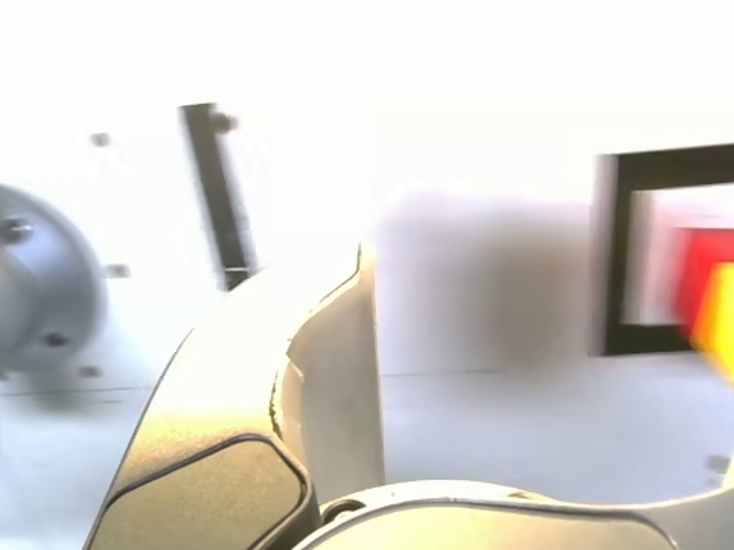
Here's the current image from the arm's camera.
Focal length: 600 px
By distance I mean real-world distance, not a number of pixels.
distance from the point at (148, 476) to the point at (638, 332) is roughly 288 millimetres
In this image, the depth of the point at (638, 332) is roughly 304 millimetres.
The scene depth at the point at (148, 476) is 70 millimetres.
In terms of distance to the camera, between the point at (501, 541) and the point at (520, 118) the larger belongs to the point at (520, 118).
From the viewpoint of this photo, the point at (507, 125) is 268 millimetres away.
